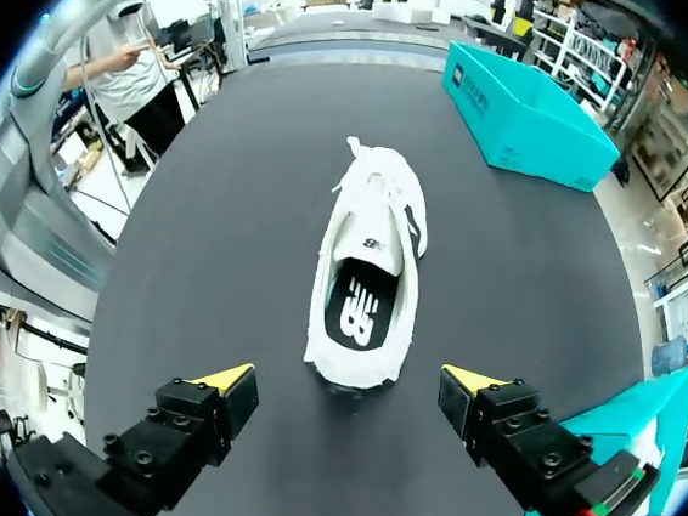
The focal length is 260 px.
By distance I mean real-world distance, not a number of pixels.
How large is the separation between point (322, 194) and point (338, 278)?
15.3 cm

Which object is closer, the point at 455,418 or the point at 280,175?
the point at 455,418

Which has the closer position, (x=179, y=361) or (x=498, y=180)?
(x=179, y=361)

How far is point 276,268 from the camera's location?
11.47 inches

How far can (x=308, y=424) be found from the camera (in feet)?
0.684

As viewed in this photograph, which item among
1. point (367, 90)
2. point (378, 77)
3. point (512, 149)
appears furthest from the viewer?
point (378, 77)

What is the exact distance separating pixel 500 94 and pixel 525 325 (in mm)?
355

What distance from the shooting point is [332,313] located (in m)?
0.219

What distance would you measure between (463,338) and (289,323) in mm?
188

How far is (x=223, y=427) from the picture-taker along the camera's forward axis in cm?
7.2

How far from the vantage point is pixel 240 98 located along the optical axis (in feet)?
1.740

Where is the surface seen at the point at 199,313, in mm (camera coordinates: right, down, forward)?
(-174, 64, 267)

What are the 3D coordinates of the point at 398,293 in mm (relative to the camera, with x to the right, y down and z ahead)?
(46, 29, 210)

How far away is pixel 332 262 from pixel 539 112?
376mm

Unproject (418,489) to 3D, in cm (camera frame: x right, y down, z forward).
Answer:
(7.4, 22.9, 16.6)

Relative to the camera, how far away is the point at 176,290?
11.11 inches

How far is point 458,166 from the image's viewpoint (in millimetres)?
370

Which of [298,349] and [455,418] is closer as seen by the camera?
[455,418]

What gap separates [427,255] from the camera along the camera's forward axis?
0.293 metres

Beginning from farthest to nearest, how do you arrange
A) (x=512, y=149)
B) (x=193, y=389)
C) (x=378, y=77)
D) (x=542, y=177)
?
1. (x=378, y=77)
2. (x=542, y=177)
3. (x=512, y=149)
4. (x=193, y=389)

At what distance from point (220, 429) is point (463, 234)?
0.324 m

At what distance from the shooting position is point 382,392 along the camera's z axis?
0.728 ft

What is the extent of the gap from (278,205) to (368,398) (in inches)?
10.41
